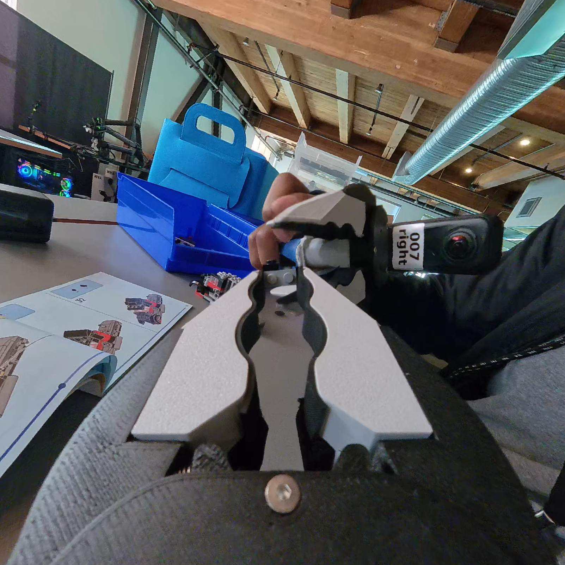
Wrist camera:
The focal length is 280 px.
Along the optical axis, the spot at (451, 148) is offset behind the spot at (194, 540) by 3.915 meters.
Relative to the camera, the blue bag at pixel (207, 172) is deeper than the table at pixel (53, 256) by 0.442 meters.
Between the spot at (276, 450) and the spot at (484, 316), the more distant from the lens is the spot at (484, 316).
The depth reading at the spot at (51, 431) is 0.157 meters.
